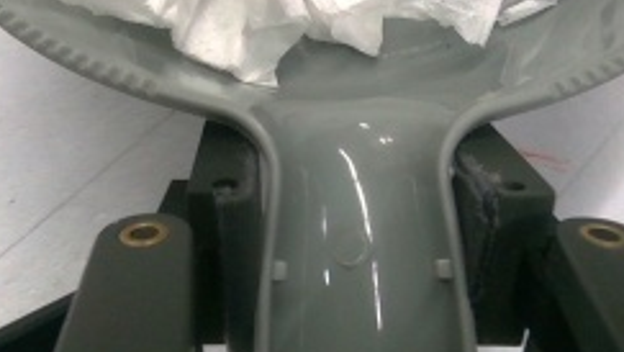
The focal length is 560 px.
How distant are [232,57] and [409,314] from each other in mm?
56

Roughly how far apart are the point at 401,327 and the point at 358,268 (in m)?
0.011

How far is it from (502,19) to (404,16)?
21 millimetres

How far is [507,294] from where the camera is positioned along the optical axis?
0.261 feet

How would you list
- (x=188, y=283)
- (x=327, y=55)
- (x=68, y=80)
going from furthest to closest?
(x=68, y=80) > (x=327, y=55) > (x=188, y=283)

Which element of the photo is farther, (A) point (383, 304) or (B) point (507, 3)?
(B) point (507, 3)

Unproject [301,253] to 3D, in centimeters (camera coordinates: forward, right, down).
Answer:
(8.5, -0.2, 1.2)

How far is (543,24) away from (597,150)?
0.057 meters

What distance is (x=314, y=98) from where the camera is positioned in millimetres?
107

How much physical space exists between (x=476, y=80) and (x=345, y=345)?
59mm

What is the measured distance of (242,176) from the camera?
8.2cm

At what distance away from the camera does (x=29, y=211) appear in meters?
0.143

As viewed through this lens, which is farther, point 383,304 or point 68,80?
point 68,80

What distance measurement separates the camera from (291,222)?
87 mm

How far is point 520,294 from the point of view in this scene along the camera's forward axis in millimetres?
79

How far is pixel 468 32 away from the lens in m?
0.108

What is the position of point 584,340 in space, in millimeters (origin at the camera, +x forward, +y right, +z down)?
(62, 30, 18)

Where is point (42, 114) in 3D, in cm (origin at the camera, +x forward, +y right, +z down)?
(15.4, -7.5, -1.7)

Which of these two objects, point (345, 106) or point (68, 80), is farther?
point (68, 80)

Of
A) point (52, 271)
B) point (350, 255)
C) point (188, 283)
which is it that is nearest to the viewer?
point (188, 283)

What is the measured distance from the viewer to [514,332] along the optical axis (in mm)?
82

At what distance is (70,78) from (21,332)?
0.110m

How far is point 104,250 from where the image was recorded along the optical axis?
0.069 meters
